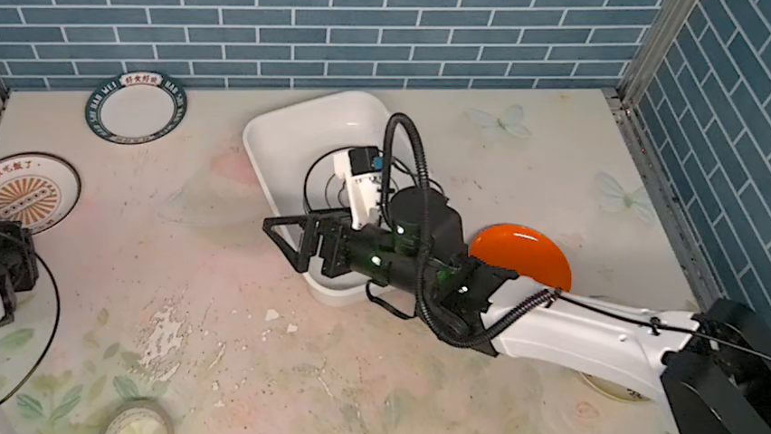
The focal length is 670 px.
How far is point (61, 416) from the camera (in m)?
0.87
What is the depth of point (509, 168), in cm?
113.7
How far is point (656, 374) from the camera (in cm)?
46.8
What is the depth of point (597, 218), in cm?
107.9
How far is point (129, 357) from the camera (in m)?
0.92
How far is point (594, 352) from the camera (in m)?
0.54
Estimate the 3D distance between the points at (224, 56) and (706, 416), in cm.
95.4
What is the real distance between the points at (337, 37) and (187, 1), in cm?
27.3
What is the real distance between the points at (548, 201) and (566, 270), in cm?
13.7
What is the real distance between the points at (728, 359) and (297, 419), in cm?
51.8
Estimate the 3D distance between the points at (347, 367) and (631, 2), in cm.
77.7
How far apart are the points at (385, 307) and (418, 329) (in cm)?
24.7
